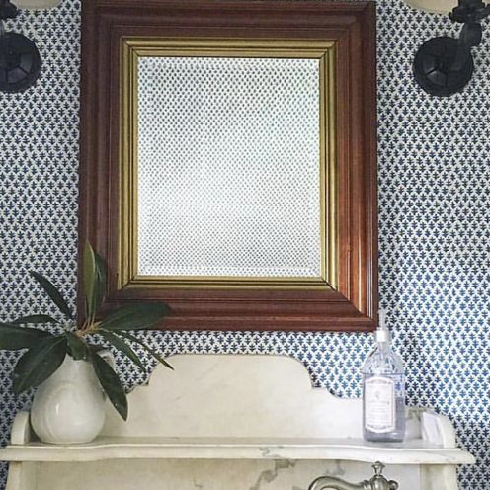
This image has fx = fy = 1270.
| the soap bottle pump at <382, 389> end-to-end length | 0.19 m |
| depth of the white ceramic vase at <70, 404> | 1.78 m |
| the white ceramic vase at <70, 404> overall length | 0.15 m |
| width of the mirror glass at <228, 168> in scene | 0.29 m |
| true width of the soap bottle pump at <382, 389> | 0.06 m |
